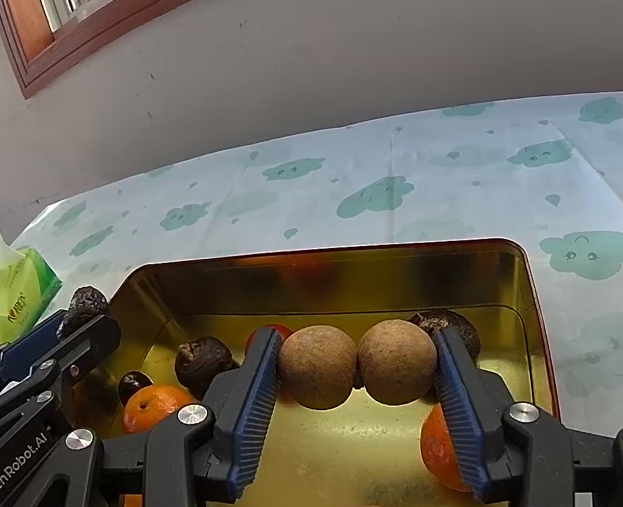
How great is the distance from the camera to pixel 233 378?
0.311 feet

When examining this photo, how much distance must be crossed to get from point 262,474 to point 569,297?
184 mm

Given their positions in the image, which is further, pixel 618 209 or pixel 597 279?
pixel 618 209

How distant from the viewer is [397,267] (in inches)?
7.66

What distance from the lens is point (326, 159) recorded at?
0.40m

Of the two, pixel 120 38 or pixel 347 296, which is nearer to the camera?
pixel 347 296

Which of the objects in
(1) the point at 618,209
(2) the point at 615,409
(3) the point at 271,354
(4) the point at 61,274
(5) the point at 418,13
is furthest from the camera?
(5) the point at 418,13

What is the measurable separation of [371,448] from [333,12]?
51.2cm

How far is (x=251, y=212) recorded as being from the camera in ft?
1.19

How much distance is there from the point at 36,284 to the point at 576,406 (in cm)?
45.4

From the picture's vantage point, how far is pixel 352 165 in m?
0.37

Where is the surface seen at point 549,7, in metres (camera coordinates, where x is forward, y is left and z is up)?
(0.377, -0.304, 0.324)

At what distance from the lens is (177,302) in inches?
10.29

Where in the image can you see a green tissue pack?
[7, 291]

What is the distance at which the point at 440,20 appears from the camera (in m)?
0.44

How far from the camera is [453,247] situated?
177 mm

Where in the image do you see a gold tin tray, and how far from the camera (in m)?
(333, 259), 0.203 m

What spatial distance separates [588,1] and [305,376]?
1.874 feet

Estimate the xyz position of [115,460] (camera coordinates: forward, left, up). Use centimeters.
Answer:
(6.9, 4.3, -4.4)
